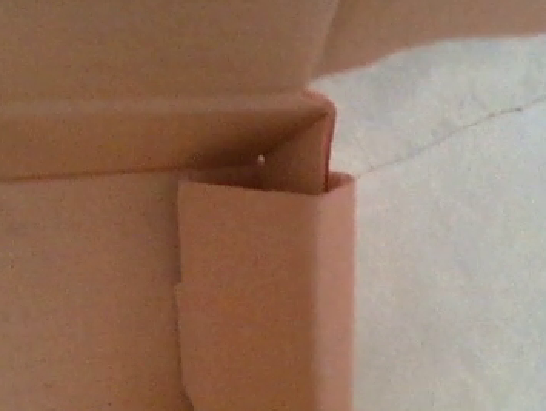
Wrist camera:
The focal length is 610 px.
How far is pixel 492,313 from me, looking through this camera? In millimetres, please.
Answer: around 115 millimetres
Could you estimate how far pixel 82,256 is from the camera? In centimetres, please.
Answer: around 9.5 centimetres
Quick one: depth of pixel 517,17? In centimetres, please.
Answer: around 10.8 centimetres
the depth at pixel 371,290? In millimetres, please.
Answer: around 108 millimetres
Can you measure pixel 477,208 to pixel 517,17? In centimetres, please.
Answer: around 3.4 centimetres
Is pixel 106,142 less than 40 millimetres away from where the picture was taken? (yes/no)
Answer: no
